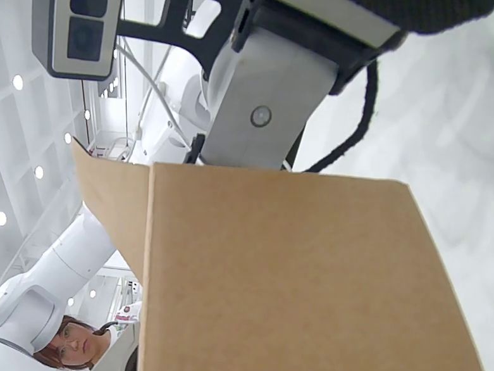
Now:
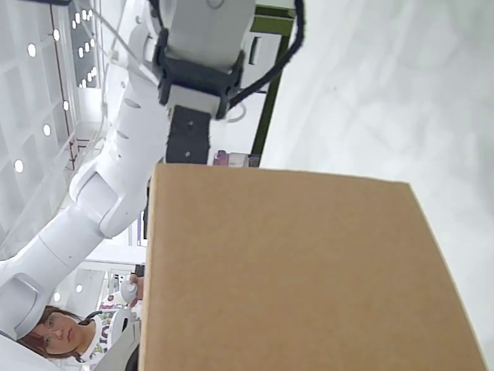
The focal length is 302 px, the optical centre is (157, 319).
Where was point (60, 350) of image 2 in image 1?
[75, 361]
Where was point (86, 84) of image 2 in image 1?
[107, 94]
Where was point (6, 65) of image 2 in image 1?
[30, 74]
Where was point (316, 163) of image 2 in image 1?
hidden
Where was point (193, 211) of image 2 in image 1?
moved
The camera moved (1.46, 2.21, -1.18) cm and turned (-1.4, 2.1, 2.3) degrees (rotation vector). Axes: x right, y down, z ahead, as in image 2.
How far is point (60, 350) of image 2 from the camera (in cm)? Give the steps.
Same point in image 1: (75, 361)
Lens distortion: small
Corrected for the turn = (75, 361) rotated by (1.4, -2.1, -2.3) degrees = (65, 357)
Parallax in y = 357 - 350 = 7 px, too small to triangulate
Estimated depth ~ 98.3 cm
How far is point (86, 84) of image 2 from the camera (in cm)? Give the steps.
Same point in image 1: (107, 94)
Lens distortion: too large to triangulate
Estimated depth ~ 612.6 cm
